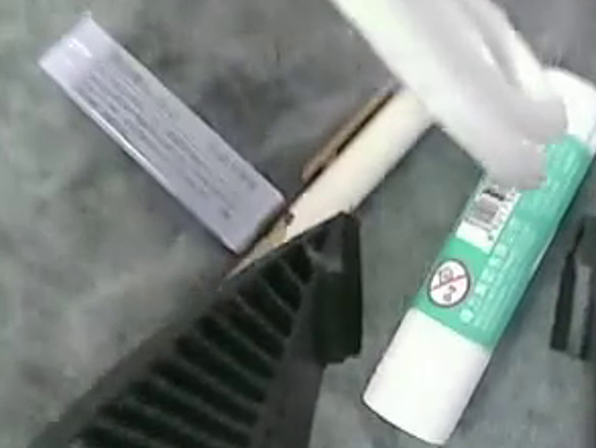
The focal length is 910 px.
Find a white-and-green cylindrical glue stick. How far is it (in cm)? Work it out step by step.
Position in the image: (483, 259)
Edges: (451, 233), (534, 276)
Apparent size = √((534 - 451)² + (276 - 233)²) = 93 px
Real size ≈ 1.9 cm
Distance = focal length · real size / apparent size = 910 · 1.9 / 93 = 18.6 cm
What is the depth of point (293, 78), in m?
0.213
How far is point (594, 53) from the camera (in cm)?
21.4
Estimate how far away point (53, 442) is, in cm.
8.7
